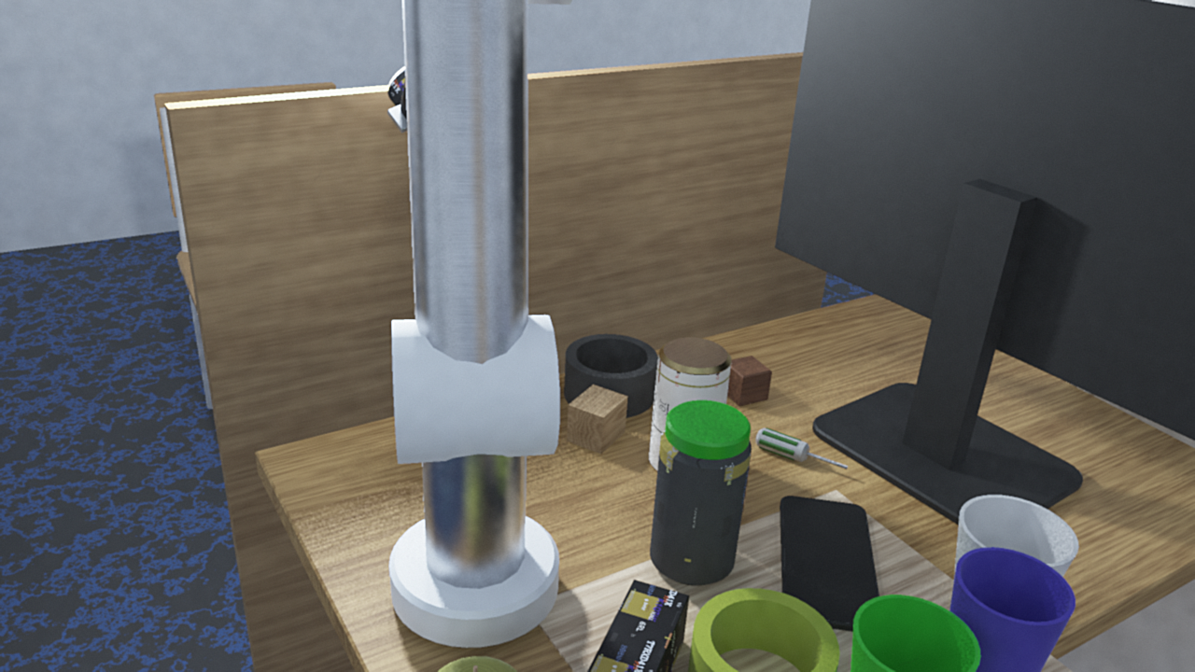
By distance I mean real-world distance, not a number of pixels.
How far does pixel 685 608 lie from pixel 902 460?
0.342 m

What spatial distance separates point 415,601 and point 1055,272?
1.922 ft

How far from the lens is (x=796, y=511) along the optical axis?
2.799 ft

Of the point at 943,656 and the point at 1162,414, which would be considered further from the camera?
the point at 1162,414

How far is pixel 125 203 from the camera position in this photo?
11.756 feet

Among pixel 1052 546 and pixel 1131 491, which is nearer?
pixel 1052 546

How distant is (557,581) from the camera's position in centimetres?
74.5

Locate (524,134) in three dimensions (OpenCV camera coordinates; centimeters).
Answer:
(-4.6, -12.7, 60.8)

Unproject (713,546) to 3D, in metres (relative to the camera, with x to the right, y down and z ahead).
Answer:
(0.090, 0.163, 0.749)

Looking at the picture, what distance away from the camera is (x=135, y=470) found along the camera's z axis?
92.87 inches

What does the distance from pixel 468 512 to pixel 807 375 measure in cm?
53.7

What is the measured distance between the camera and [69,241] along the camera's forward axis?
11.637 ft

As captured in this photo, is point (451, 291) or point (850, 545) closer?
point (451, 291)

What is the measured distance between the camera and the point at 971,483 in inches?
35.59

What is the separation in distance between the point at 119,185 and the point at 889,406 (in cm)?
332.2

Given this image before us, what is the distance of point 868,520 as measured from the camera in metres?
0.860

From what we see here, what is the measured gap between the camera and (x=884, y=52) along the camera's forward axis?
89.8cm
